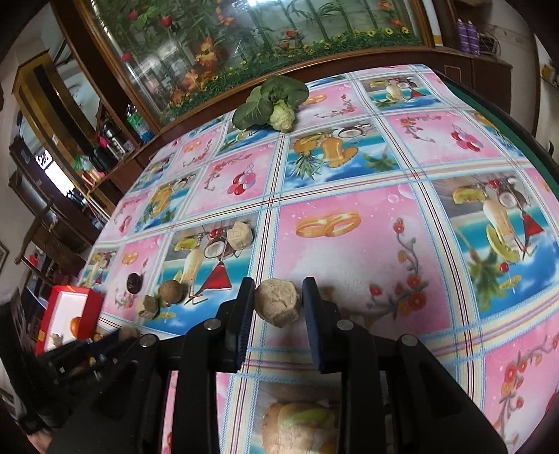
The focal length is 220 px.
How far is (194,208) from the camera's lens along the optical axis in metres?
0.265

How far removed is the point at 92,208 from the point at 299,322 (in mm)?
2396

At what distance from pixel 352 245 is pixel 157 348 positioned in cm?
13.4

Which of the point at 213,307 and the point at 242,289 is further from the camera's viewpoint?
the point at 213,307

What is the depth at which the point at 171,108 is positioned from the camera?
3.635 feet

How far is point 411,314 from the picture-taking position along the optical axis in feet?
0.334

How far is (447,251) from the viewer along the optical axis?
11.3 cm

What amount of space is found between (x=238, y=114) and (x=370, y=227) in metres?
0.297

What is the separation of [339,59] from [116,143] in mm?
1687

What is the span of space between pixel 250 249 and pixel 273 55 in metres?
1.164

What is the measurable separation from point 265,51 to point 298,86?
3.046 ft

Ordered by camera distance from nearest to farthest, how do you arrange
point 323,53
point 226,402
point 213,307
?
point 226,402, point 213,307, point 323,53

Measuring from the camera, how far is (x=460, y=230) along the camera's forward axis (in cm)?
11.6

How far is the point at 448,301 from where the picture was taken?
9.5cm

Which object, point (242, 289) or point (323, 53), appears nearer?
point (242, 289)

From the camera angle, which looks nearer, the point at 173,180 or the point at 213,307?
the point at 213,307

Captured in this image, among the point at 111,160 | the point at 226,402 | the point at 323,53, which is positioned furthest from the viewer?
the point at 111,160

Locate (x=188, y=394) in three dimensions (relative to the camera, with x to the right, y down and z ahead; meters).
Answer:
(-0.025, 0.047, 0.043)

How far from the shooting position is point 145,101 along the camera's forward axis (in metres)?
1.025

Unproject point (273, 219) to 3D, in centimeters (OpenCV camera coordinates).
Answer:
(-0.5, -0.6, 19.4)

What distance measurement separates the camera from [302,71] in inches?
33.90

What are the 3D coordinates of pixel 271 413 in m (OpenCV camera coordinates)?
(-0.005, 0.110, 0.092)

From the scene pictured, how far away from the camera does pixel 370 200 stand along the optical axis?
0.166m
